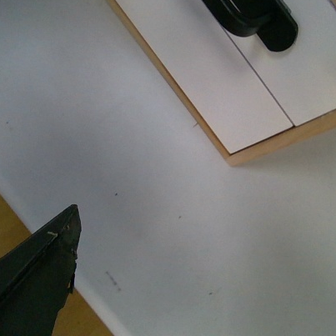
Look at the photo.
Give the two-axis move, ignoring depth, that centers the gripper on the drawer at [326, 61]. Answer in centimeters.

8.3 to the right and 0.8 up

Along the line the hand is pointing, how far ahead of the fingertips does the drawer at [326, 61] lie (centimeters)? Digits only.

13.3

